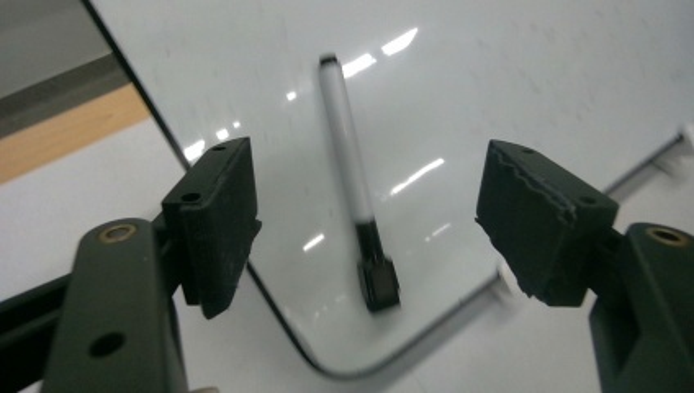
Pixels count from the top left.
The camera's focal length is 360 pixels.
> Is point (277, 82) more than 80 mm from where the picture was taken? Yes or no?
yes
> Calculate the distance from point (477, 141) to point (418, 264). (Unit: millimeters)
Around 73 mm.
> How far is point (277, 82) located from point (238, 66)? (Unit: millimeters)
Around 18 mm.
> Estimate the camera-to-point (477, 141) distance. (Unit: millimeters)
About 190 mm.
